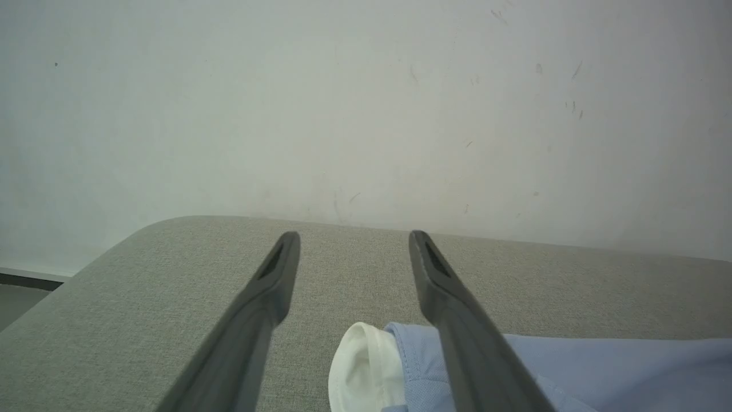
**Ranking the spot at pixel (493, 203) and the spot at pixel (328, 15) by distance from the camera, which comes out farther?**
the spot at pixel (493, 203)

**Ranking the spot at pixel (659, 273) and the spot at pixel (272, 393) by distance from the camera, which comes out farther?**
the spot at pixel (659, 273)

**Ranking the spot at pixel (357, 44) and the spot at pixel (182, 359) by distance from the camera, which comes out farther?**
the spot at pixel (357, 44)

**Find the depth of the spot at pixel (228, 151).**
0.543 meters

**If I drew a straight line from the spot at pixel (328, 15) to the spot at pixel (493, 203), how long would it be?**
0.447 meters

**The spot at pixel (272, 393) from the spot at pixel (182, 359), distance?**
0.081 meters

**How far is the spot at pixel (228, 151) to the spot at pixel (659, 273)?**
0.712 meters

